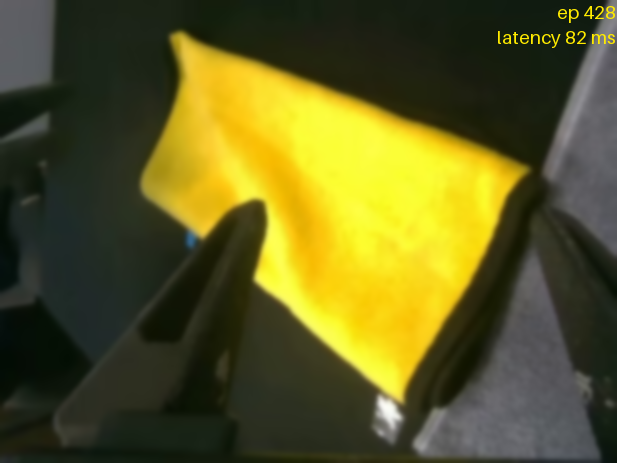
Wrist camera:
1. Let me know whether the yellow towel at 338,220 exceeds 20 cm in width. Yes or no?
No.
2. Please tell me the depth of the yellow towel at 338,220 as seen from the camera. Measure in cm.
24.6
